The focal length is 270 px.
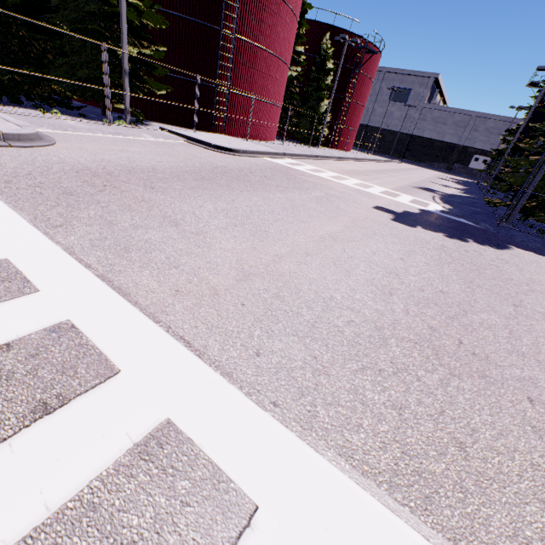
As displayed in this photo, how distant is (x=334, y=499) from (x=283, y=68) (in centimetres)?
2783

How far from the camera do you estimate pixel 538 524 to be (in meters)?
1.84

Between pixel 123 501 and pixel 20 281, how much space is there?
251 centimetres

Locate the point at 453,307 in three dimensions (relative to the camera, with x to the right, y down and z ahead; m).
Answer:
(2.87, 0.56, 4.33)

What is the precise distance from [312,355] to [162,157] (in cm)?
959

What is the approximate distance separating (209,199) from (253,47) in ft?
61.9

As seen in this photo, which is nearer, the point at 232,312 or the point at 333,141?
the point at 232,312

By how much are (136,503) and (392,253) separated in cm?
583

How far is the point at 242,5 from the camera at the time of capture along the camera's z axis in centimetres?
1745

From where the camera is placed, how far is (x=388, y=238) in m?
6.84

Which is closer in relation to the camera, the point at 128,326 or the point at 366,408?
the point at 366,408

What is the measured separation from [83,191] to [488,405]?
7.04 metres

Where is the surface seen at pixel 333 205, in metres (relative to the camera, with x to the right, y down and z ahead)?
(1.95, -2.14, 8.73)

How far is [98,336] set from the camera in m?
2.42

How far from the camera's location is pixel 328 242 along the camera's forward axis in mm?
5727

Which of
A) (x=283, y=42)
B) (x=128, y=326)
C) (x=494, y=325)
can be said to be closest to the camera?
(x=128, y=326)

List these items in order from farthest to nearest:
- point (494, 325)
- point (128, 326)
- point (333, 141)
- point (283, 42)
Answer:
point (333, 141) → point (283, 42) → point (494, 325) → point (128, 326)

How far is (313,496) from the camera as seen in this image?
5.61ft

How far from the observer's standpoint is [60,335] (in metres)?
2.35

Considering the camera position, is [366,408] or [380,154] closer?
[366,408]

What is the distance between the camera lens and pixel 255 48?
63.2ft

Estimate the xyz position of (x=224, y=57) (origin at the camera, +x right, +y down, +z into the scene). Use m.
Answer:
(-3.24, -14.47, 18.34)

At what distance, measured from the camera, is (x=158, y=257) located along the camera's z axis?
12.4 ft
